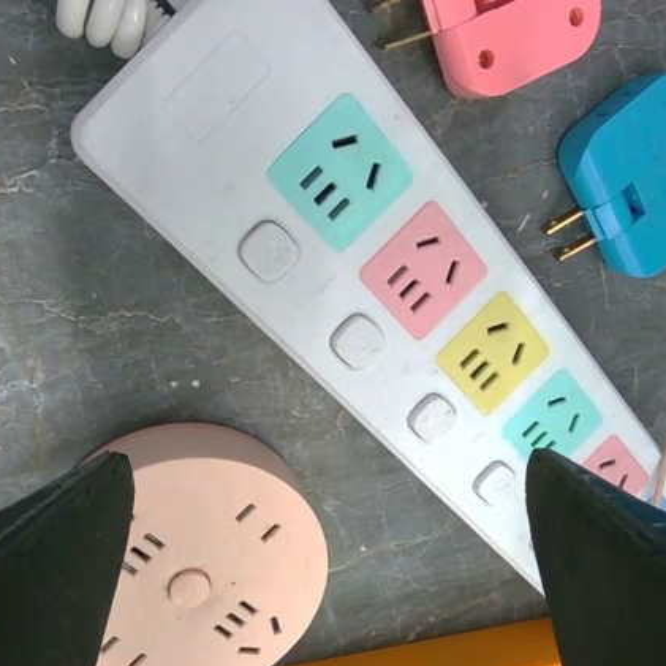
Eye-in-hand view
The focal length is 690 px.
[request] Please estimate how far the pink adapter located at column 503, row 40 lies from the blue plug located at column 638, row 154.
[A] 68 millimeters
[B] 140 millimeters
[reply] A
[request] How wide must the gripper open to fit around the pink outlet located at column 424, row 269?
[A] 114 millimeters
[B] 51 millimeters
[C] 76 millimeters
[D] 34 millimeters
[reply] D
